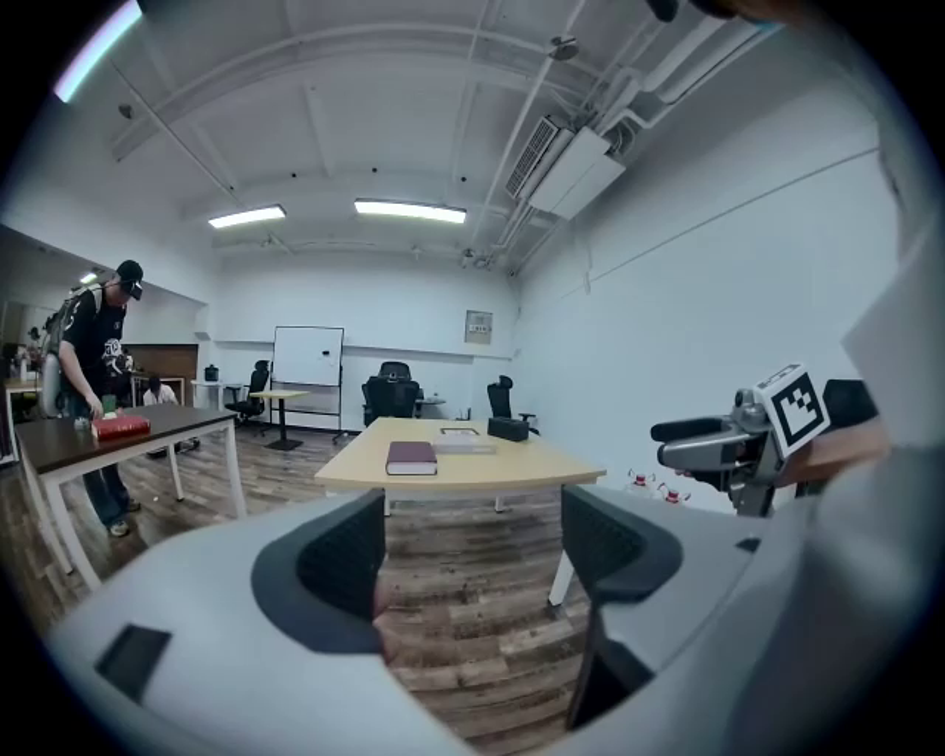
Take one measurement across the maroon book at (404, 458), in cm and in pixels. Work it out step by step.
True size ~ 15.3 cm
Endpoints: (387, 458), (436, 458)
Apparent size = 436 - 387 = 49 px
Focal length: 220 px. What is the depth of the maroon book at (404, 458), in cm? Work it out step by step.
Distance from the camera = focal length * true size / apparent size = 220 * 15.3 / 49 = 68.7 cm
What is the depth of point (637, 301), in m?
1.474
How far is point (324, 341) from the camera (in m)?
2.968
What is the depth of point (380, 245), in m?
3.081
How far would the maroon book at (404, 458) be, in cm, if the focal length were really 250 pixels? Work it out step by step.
Distance from the camera = focal length * true size / apparent size = 250 * 15.3 / 49 = 78.1 cm
